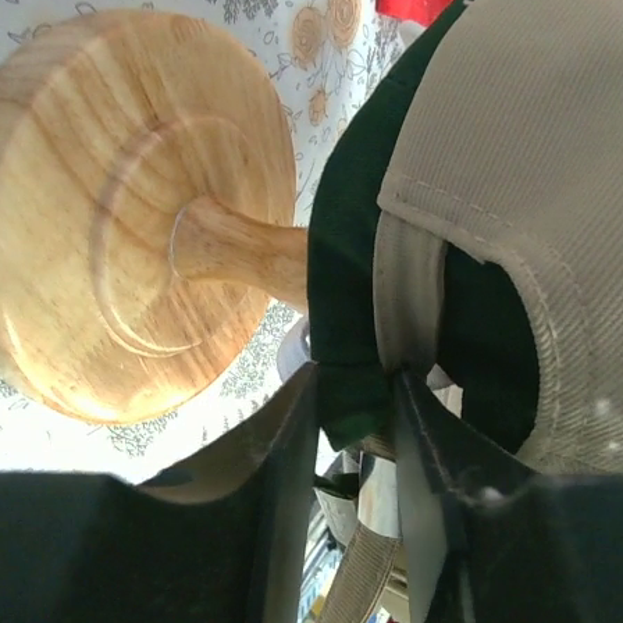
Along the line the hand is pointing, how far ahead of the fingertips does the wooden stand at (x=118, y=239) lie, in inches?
1.8 in
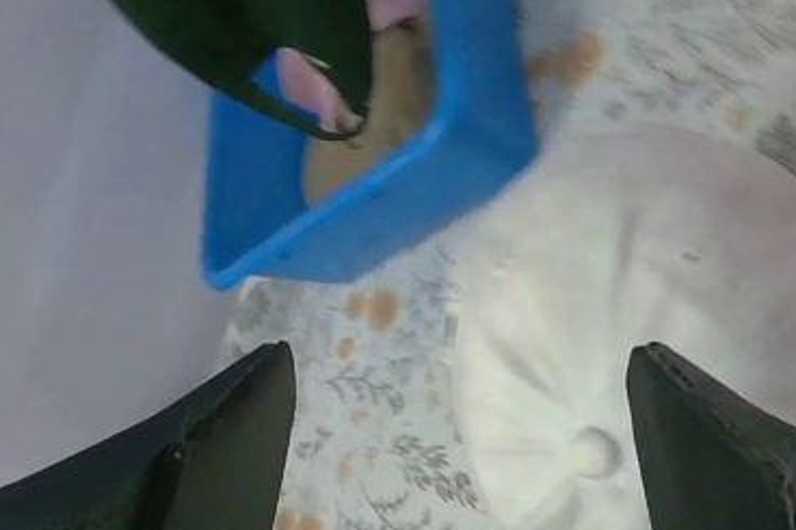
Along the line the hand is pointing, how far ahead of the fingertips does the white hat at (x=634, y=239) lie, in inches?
3.8 in
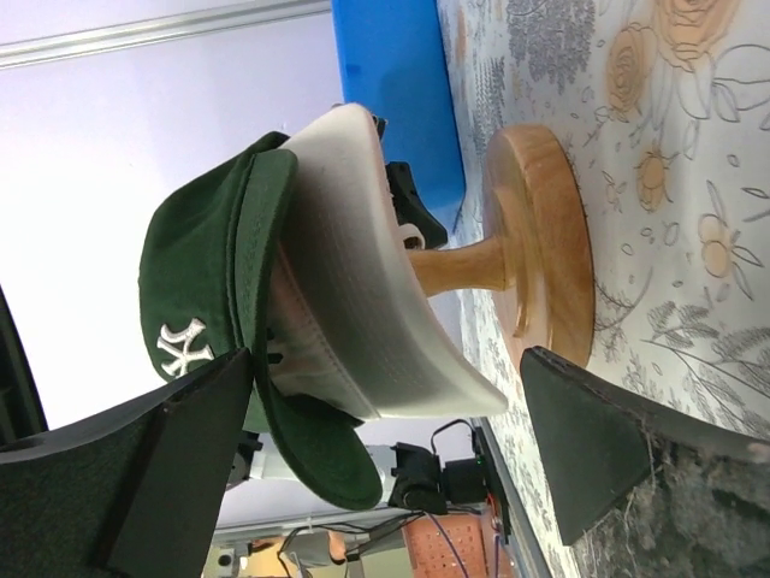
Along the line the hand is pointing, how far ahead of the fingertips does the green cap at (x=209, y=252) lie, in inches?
2.4 in
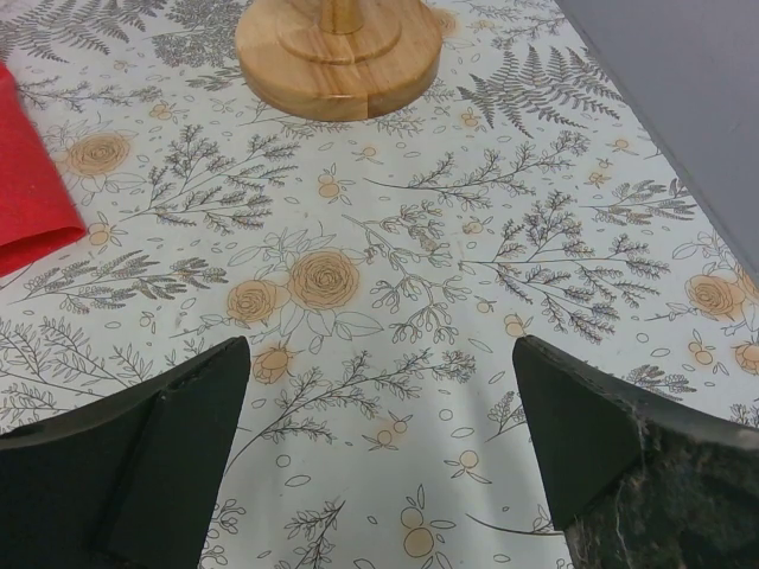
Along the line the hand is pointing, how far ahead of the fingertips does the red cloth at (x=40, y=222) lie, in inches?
4.4 in
